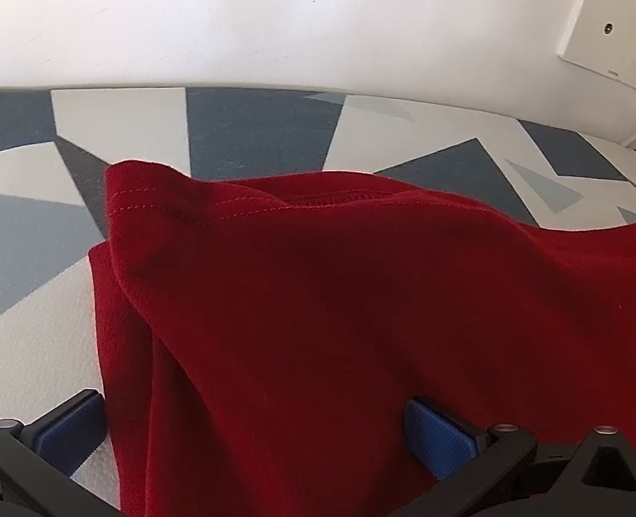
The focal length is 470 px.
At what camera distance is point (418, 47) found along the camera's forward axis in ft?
1.02

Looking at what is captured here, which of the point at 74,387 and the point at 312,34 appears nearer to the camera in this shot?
the point at 74,387

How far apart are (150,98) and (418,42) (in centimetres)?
19.1

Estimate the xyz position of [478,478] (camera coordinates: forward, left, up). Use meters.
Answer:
(0.076, -0.031, -0.040)

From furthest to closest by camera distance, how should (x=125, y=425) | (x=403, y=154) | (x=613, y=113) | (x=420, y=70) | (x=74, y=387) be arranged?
1. (x=613, y=113)
2. (x=420, y=70)
3. (x=403, y=154)
4. (x=74, y=387)
5. (x=125, y=425)

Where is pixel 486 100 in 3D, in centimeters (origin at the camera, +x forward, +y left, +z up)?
(35.4, -14.2, 13.0)

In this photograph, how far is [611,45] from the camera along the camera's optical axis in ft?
1.06

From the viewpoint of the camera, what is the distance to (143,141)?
0.793 ft

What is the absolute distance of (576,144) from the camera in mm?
365

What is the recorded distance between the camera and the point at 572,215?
28.5 centimetres

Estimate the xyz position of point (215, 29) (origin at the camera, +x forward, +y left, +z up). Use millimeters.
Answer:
(274, 62, 151)

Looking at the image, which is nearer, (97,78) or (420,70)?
(97,78)

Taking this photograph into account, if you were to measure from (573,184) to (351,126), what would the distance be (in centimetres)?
17.7

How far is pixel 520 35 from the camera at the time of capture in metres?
0.31

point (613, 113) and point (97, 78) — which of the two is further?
point (613, 113)

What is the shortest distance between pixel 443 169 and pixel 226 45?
0.528 feet

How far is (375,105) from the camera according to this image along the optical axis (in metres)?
0.32

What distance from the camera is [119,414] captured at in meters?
0.12

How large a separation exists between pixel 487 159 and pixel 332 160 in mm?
117

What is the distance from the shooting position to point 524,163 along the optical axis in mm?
313

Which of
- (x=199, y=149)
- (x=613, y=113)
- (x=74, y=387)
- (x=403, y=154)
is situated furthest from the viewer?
(x=613, y=113)

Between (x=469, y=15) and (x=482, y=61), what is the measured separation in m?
0.04

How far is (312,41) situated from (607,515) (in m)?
0.31
